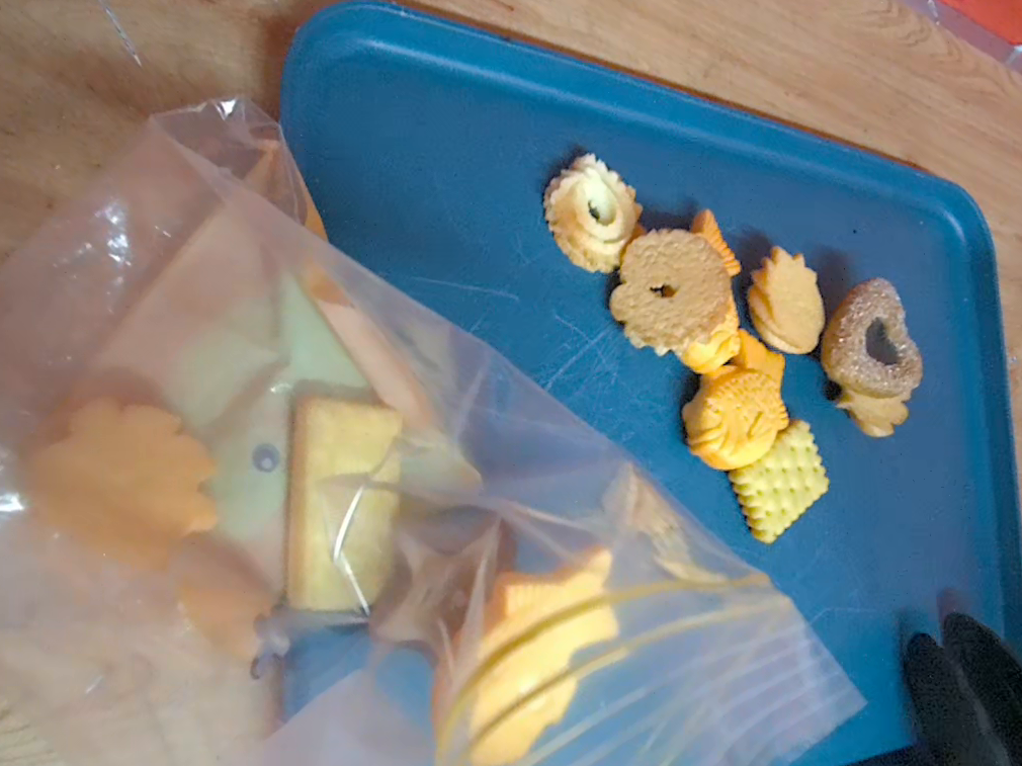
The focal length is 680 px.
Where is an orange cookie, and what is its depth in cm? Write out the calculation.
Location: (672, 300)
Opposite edges: (647, 234), (690, 349)
Apparent size = sqrt((690 - 647)^2 + (349 - 234)^2) = 123 px
True size: about 4.3 cm
Distance from the camera = focal length * true size / apparent size = 680 * 4.3 / 123 = 23.8 cm
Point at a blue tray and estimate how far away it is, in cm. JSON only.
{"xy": [436, 118], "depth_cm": 23.4}
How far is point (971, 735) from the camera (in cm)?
29.1
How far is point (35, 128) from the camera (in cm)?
18.3
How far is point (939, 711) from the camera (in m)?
0.299
